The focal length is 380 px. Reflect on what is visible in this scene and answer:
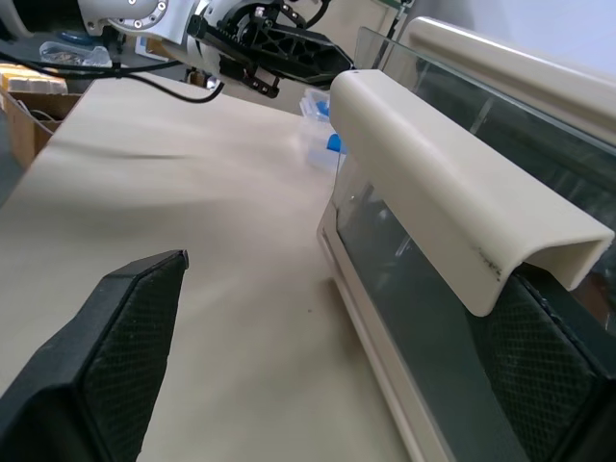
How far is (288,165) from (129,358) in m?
0.45

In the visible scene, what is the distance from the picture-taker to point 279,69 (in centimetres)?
24.9

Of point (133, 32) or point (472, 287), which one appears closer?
point (472, 287)

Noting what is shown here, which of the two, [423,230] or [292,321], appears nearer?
[423,230]

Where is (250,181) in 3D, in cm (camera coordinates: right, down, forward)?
(-5.8, -5.5, 42.2)

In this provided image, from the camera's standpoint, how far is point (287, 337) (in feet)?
0.81

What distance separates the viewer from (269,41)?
241 mm

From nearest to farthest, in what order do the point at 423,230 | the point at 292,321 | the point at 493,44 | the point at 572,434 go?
the point at 572,434, the point at 423,230, the point at 493,44, the point at 292,321

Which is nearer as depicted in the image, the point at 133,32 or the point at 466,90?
the point at 466,90

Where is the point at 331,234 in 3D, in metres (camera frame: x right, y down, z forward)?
(0.021, 0.003, 0.284)

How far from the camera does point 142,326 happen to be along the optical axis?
7.3cm

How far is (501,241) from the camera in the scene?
74mm

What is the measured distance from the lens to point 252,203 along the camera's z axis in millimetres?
382

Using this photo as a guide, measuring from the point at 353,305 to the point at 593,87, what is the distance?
16.6 centimetres

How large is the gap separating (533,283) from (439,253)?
0.075 ft

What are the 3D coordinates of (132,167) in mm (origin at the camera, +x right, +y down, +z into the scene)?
(-166, -61, 368)

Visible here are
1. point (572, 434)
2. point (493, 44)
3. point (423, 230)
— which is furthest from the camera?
point (493, 44)

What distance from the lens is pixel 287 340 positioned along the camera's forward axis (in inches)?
9.63

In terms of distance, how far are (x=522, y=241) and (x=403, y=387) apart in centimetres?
14.2

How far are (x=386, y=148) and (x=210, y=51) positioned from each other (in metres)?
0.20

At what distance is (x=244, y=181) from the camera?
16.44 inches

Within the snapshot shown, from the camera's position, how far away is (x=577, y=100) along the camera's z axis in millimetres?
131

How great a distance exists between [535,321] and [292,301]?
21.9 centimetres
